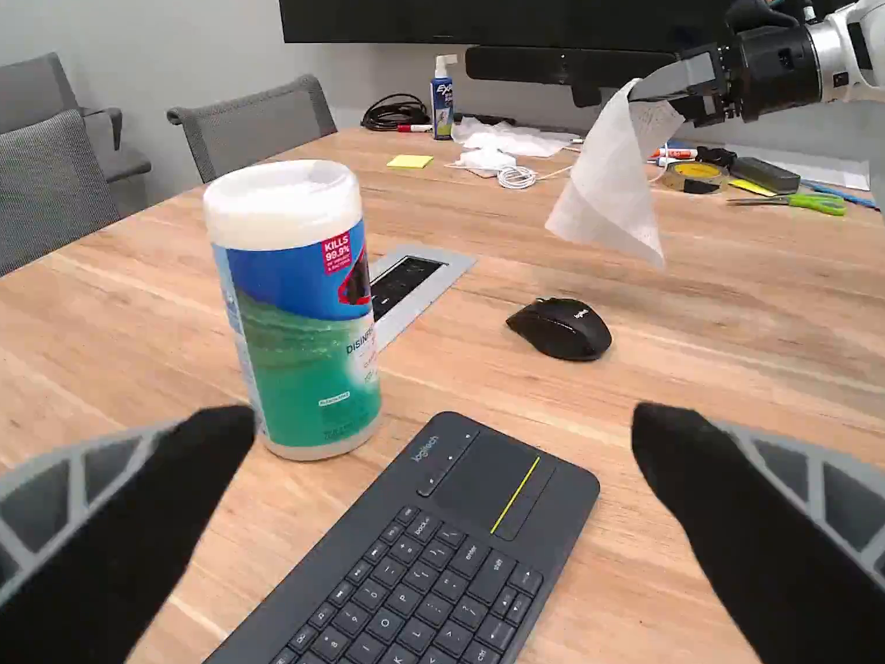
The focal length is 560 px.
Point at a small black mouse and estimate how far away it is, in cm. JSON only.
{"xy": [563, 329], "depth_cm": 53.2}
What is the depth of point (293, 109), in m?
1.359
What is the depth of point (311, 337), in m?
0.383
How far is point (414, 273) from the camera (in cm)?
71.7
